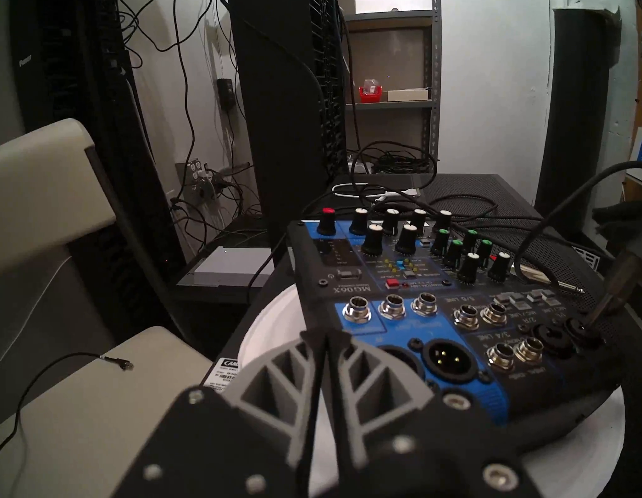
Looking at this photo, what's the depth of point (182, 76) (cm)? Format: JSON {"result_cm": 136.8}
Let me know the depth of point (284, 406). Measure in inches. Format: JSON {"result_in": 3.3}
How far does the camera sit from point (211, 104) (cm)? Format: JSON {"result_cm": 163.5}
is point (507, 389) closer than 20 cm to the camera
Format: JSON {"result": true}
